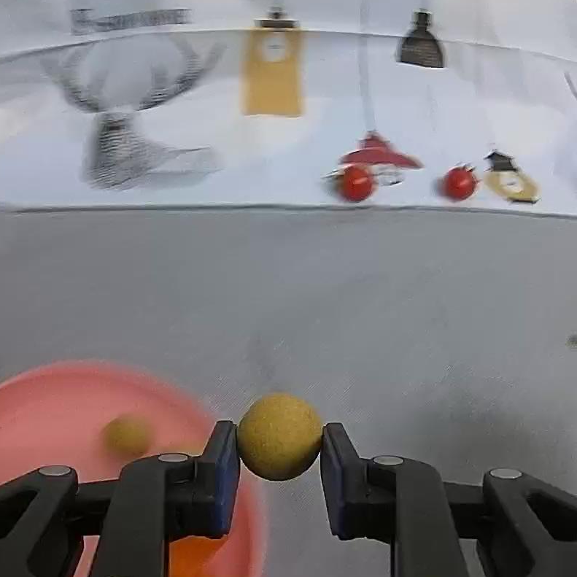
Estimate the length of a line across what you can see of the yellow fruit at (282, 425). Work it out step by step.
Real span ≈ 2.4 cm
Edge pixels: (265, 478), (292, 396)
Span in the image = √((292 − 265)² + (478 − 396)²) = 86 px
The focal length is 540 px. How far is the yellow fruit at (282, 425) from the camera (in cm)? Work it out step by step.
Depth = focal length × real span / span in the image = 540 × 2.4 / 86 = 15.1 cm
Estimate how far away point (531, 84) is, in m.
0.563
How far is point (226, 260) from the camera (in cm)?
41.4
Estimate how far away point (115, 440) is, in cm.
29.4
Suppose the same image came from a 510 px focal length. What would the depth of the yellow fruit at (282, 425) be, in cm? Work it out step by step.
Depth = focal length × real span / span in the image = 510 × 2.4 / 86 = 14.2 cm
